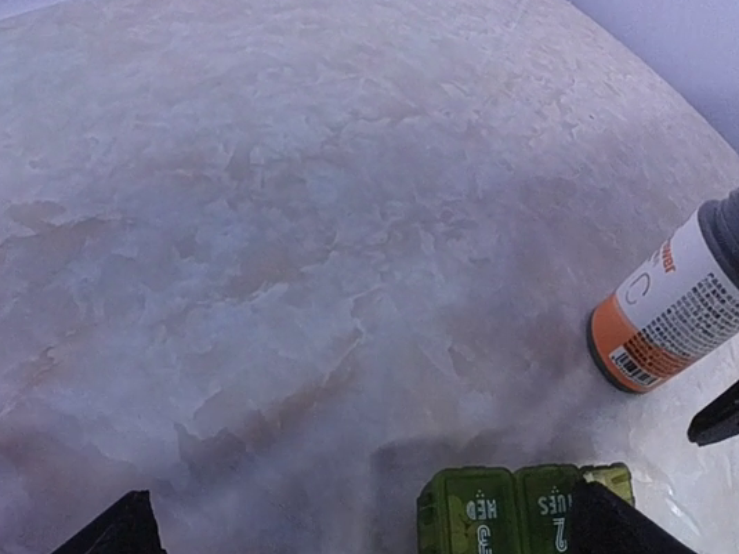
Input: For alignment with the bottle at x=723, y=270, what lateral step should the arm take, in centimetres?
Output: Probably 13.5cm right.
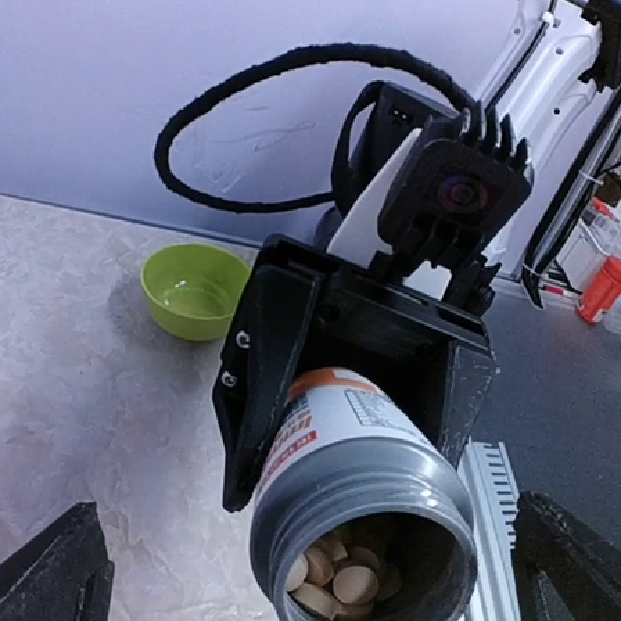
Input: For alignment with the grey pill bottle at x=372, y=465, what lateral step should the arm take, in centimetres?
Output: Probably 1.3cm right.
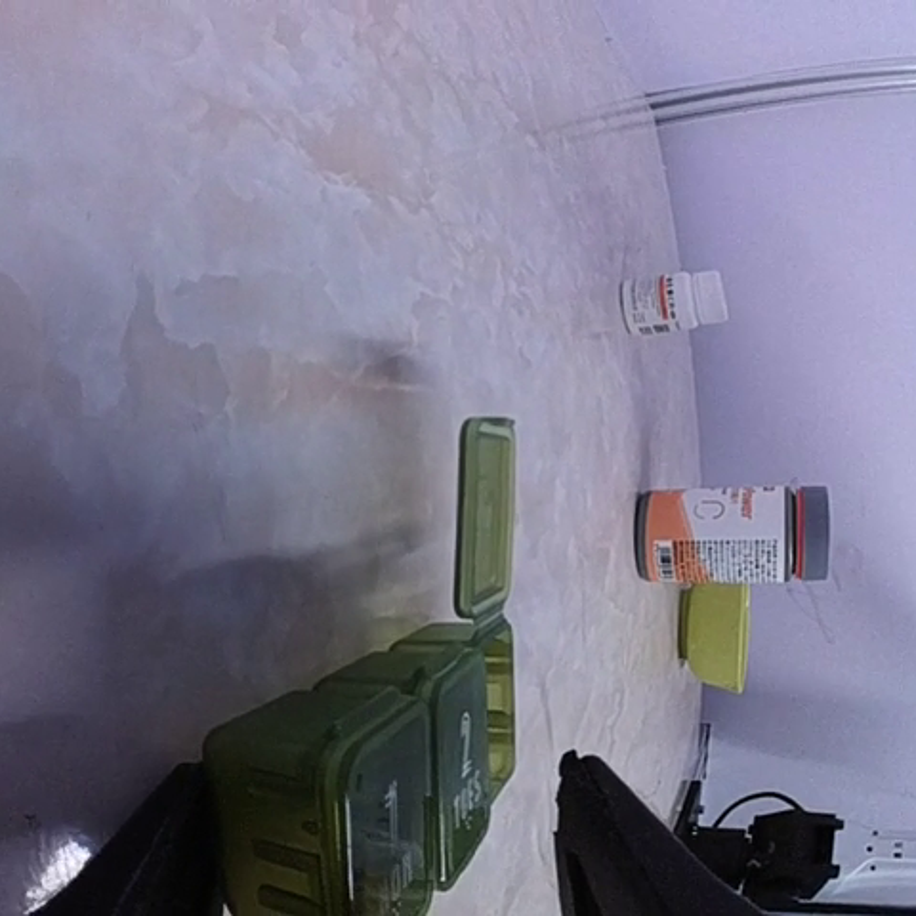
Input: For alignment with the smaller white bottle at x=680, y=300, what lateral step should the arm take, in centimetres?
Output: Probably 16.6cm right.
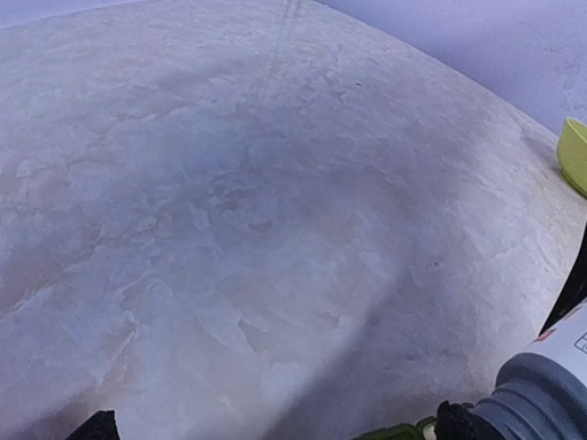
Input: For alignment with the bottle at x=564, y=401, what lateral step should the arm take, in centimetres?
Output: Probably 6.4cm right.
